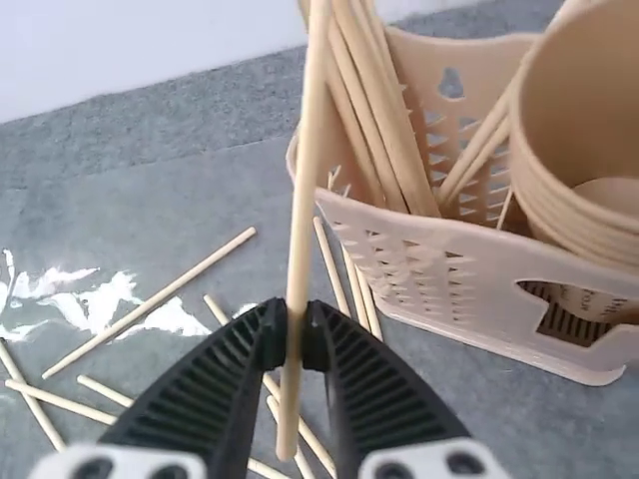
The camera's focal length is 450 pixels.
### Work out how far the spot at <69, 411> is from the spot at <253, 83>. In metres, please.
0.317 m.

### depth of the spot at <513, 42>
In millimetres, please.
168 mm.

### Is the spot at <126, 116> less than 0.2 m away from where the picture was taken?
No.

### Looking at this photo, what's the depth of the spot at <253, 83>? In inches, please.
17.1 in.

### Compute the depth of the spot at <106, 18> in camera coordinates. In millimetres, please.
404 mm.

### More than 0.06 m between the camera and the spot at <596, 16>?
Yes.

